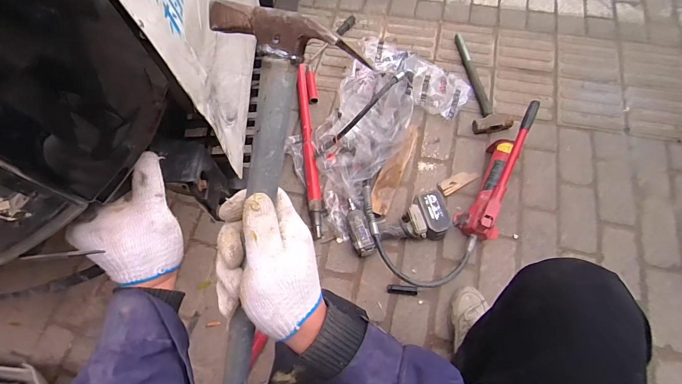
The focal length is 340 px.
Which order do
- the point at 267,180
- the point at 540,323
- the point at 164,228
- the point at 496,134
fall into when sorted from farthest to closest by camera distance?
the point at 496,134
the point at 540,323
the point at 164,228
the point at 267,180

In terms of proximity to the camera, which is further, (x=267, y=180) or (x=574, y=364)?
(x=574, y=364)

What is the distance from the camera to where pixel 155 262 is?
1.120 feet

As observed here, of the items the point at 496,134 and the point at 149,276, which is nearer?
the point at 149,276

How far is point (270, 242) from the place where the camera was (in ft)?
0.910

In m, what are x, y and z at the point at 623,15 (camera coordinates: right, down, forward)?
(1.034, -0.645, 1.256)

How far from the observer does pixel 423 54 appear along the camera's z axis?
122.2cm

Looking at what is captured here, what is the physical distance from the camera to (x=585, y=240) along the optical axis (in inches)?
36.07

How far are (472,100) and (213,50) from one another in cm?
91.9

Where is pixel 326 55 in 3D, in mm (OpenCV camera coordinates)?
(-54, -500, 1258)

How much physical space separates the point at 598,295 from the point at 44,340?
1242 millimetres

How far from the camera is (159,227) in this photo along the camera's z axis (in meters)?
0.337

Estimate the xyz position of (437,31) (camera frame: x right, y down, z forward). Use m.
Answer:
(0.357, -0.590, 1.263)

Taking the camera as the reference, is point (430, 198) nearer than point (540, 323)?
No

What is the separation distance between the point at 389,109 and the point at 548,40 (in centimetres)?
70.5

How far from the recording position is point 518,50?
1.209 meters

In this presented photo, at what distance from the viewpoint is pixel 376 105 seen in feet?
3.298

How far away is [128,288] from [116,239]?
0.053 meters

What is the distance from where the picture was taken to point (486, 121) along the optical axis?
41.05 inches

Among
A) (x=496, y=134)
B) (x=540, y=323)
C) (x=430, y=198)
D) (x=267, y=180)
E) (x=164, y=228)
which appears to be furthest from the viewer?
(x=496, y=134)

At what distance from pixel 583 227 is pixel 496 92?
1.569ft

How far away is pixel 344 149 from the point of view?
105.1cm

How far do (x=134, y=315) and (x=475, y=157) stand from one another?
0.966m
